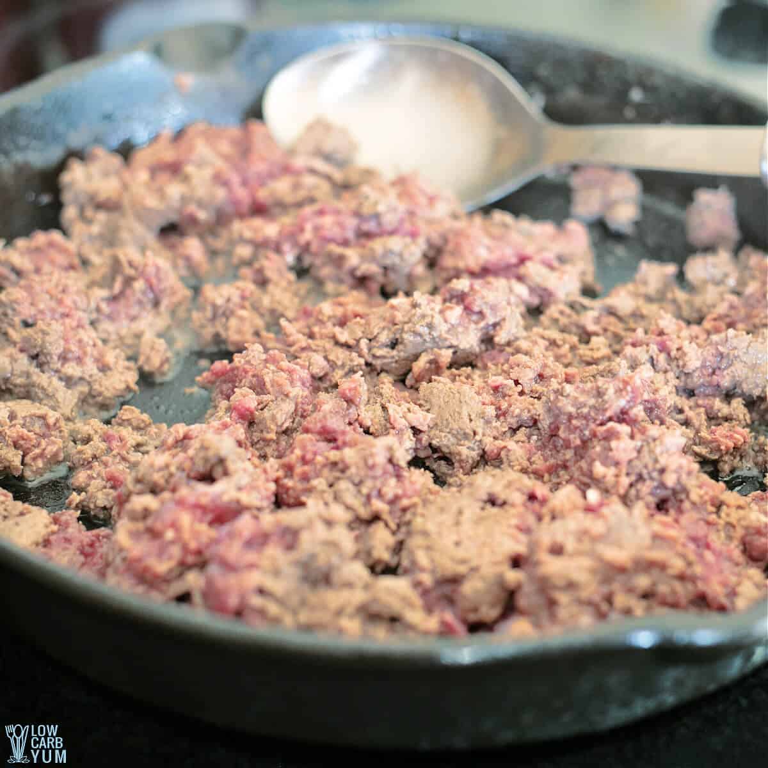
1. Tell me the distance between the camera and the meat chunk seen at [473, 546]. Round it.
Its depth is about 33 centimetres.
2. How broad is the meat chunk seen at [473, 546]? Round it.
Approximately 3 centimetres.
